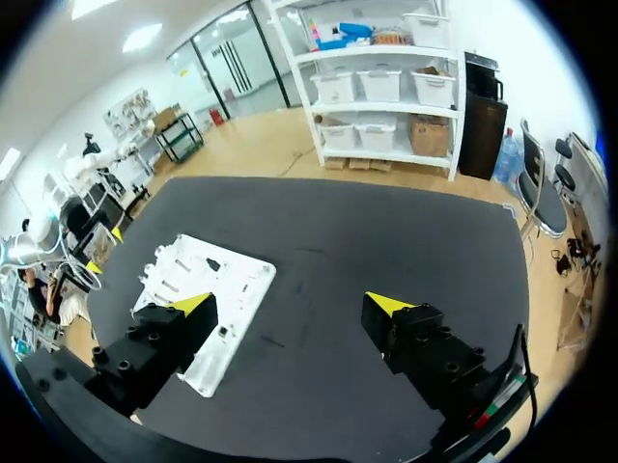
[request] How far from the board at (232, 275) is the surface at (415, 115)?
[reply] Best guess: 1.50 m.
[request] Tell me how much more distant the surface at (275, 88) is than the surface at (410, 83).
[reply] Just about 1.77 m.
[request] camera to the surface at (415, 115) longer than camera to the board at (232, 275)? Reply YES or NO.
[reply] YES.
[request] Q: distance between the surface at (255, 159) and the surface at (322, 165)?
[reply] Somewhere around 0.75 m.
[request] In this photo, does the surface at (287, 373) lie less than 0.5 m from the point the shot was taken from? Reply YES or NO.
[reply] YES.
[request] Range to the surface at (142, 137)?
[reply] I'd say 2.59 m.
